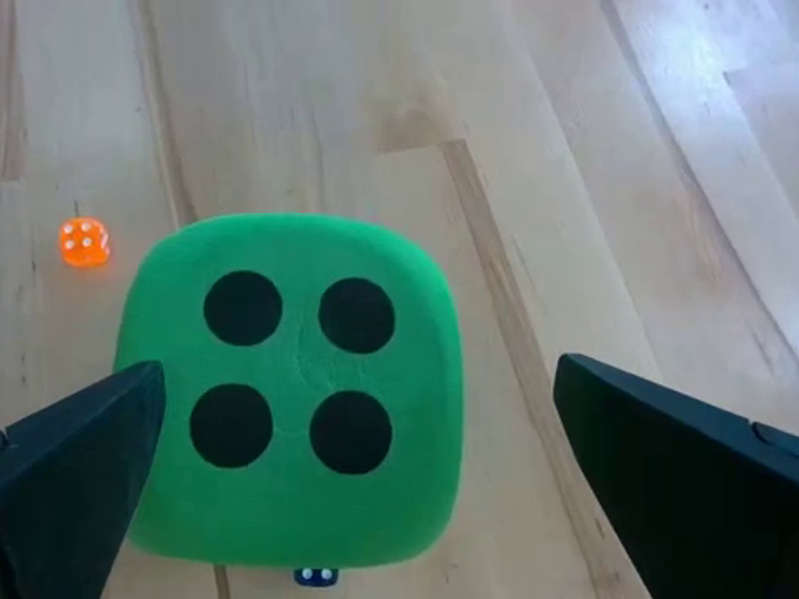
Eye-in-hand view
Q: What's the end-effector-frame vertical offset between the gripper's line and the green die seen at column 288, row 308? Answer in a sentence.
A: Go 0.4 in up.
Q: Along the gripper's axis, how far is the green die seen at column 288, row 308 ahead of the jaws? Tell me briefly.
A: The green die seen at column 288, row 308: 0.7 in.
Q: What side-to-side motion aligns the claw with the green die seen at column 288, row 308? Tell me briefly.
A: Approximately 0.7 in to the left.
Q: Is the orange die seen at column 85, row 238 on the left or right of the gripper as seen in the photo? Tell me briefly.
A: The orange die seen at column 85, row 238? left.
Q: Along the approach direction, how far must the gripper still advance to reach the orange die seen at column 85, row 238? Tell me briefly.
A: Something like 3.5 in.
